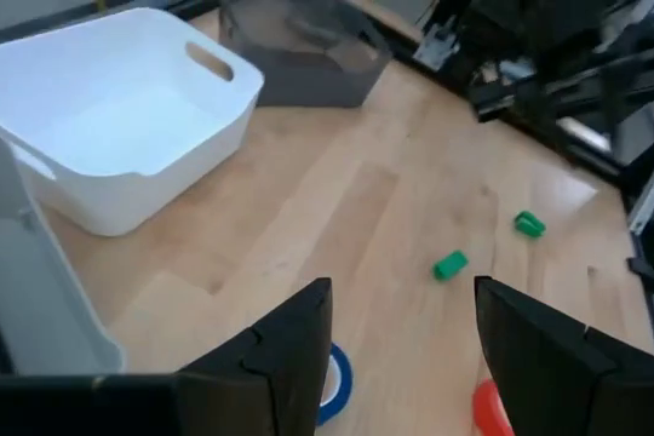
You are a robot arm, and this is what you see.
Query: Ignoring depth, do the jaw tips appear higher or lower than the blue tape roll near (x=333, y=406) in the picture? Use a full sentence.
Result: In the picture, the jaw tips appear higher than the blue tape roll near (x=333, y=406).
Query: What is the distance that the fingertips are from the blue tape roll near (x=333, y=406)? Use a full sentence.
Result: Distance from the claw tips to the blue tape roll near (x=333, y=406) is estimated at 193mm.
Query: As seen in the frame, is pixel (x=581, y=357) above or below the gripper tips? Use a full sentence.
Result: In the frame, pixel (x=581, y=357) is below the gripper tips.
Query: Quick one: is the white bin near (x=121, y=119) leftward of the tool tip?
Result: Yes
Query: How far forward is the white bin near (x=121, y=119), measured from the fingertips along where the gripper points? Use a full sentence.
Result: Projected onto the approach axis, the distance from the fingertips to the white bin near (x=121, y=119) comes to 287mm.
